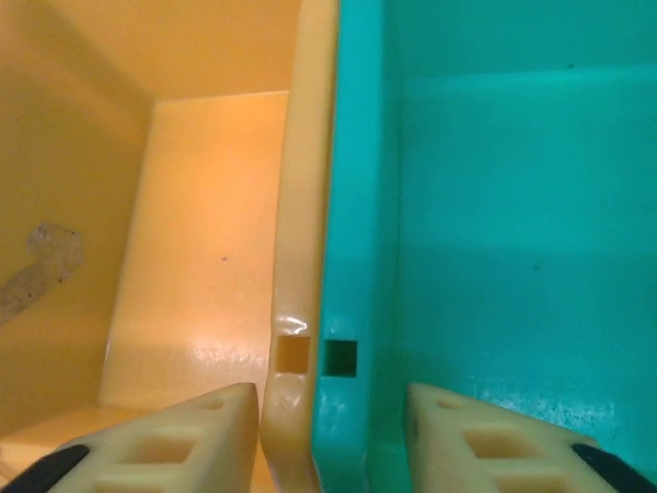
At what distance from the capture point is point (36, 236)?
0.455 feet

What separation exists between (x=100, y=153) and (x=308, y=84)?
4.60 inches

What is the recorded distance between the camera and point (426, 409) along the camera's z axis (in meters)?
0.08

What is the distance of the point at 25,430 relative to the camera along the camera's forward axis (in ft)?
0.43

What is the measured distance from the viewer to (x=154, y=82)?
0.18 meters

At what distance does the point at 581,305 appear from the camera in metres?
0.14

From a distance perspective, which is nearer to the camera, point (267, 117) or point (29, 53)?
point (29, 53)

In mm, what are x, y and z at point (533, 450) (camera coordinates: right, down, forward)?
(33, 32, 65)

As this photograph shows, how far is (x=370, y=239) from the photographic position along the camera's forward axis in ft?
0.26

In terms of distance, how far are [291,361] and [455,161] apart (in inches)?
4.42

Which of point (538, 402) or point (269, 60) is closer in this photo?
point (538, 402)

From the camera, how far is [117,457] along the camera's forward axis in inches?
2.40

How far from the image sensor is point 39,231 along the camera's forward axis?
14.0 centimetres

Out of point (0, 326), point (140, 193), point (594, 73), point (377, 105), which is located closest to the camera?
point (377, 105)

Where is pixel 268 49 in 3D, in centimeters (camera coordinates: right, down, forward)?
(-2.4, -8.1, 16.1)

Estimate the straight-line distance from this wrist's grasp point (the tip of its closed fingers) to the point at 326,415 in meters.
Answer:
0.02

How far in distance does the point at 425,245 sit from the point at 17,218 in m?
0.14

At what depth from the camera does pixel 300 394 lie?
0.08m

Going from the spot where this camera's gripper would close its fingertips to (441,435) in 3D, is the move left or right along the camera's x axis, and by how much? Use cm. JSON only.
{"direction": "right", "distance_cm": 1.8}

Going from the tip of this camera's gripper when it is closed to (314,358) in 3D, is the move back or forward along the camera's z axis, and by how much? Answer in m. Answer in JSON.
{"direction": "back", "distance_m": 0.017}

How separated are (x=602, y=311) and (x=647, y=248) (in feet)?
0.09

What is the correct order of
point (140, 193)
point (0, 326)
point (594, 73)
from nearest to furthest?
point (0, 326)
point (594, 73)
point (140, 193)

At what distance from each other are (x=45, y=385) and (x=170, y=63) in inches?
5.36

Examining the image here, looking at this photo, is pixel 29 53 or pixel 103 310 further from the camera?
pixel 103 310

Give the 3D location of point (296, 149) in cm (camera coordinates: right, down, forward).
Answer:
(-0.7, -2.2, 8.9)

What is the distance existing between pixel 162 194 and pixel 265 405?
0.14 meters

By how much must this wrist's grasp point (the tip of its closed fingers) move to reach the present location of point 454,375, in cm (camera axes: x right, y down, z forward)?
(4.3, 0.8, 4.6)
